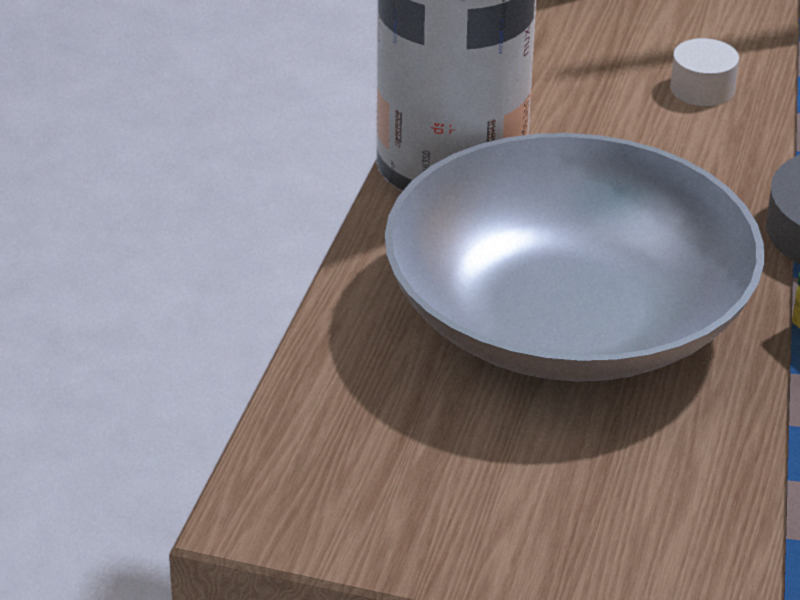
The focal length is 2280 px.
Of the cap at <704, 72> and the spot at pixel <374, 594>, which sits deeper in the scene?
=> My answer is the cap at <704, 72>.
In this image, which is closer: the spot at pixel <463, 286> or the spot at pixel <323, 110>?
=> the spot at pixel <463, 286>
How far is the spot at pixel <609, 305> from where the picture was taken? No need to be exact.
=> 92 centimetres, roughly.
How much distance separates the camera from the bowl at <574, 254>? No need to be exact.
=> The camera is 95 centimetres from the bowl at <574, 254>.
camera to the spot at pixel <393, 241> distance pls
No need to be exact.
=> It's about 90 centimetres away.
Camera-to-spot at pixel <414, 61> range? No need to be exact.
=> I'd estimate 94 centimetres.
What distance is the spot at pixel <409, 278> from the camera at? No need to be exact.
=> It's roughly 90 centimetres from the lens.
